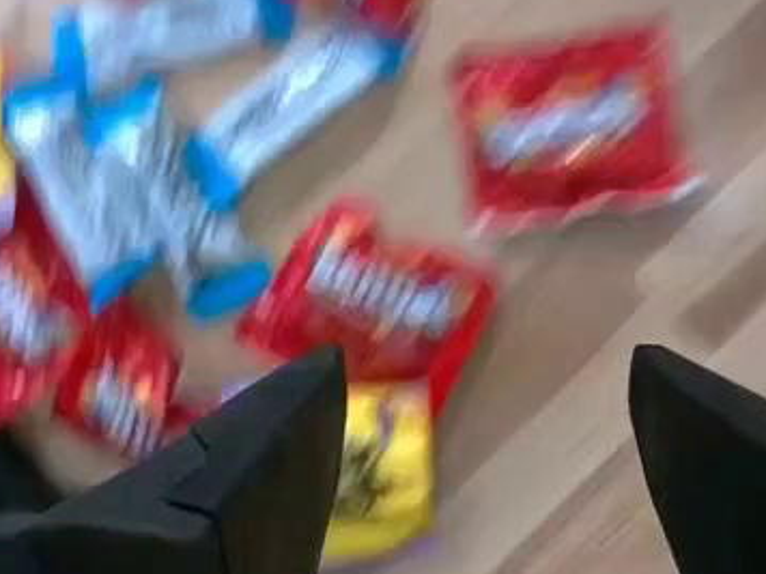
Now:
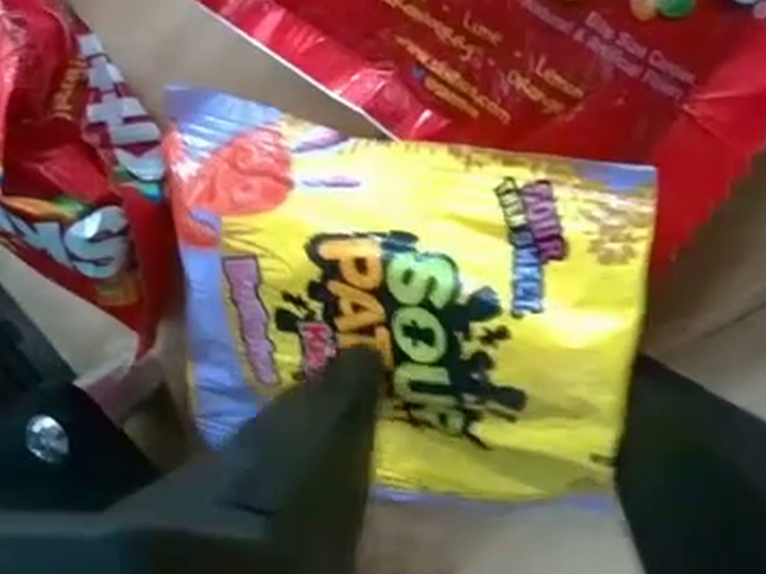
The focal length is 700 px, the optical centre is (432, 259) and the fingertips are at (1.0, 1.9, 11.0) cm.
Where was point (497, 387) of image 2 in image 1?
[372, 487]
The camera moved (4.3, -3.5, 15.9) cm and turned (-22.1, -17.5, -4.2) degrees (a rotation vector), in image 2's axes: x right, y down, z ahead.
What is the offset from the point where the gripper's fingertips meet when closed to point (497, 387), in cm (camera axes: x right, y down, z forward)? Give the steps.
Match in image 1: (372, 487)
Lens distortion: small
Corrected for the turn = (372, 487) rotated by (22.1, 17.5, 4.2) degrees = (582, 212)
Shift in y = 212 - 387 = -175 px
Pixels from centre = 212 - 259 = -47 px
Depth = (focal length × move down - pixels from centre × move ahead) / shift = (700 × (-3.5) - (-47) × 15.9) / (-175) = (-2450 - (-747.3)) / (-175) = -1702.7 / (-175) = 9.7 cm
Right of the camera = (x - centre x) × depth / focal length = (497 - 432) × 9.7 / 700 = 0.9 cm
Down from the camera = (y - centre y) × depth / focal length = (387 - 259) × 9.7 / 700 = 1.8 cm
From the fingertips = (right, down, depth) - fingertips = (0.9, 1.8, 9.7) - (1.0, 1.9, 11.0) = (-0.1, -0.1, -1.3) cm
Between the fingers? yes
